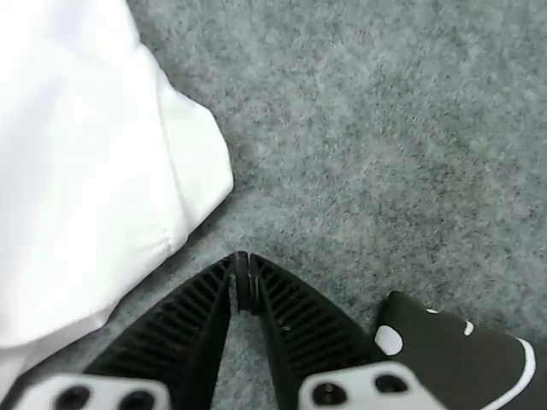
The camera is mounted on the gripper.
Work out how much farther the spot at pixel (273, 43) lies from the camera than the spot at pixel (39, 38) does. In inches, please. Answer in a sentence.

The spot at pixel (273, 43) is farther by 0.9 inches.

Where along the depth axis is the spot at pixel (364, 89), counting from the camera? In inches, please. Tell me briefly.

Looks like 6.4 inches.

Is the spot at pixel (303, 248) in excess of 12 inches from the lens?

No.

